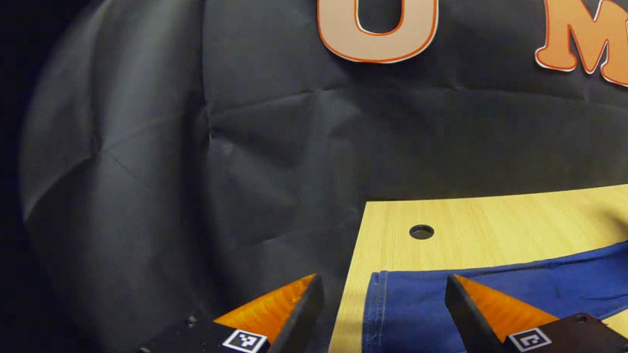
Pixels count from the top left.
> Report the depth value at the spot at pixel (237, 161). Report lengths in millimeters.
Approx. 571 millimetres.
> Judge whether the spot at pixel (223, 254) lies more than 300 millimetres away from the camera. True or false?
True.
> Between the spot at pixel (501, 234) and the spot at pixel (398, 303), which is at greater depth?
The spot at pixel (501, 234).
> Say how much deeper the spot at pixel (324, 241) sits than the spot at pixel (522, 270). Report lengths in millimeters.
Approx. 382 millimetres.
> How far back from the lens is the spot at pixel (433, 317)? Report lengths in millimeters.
Approx. 279 millimetres.
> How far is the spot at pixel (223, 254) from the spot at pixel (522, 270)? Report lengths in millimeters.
Approx. 686 millimetres.
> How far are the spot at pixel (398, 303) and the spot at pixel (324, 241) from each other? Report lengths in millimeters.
Approx. 361 millimetres.
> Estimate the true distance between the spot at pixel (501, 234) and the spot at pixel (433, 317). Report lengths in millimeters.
Approx. 285 millimetres.
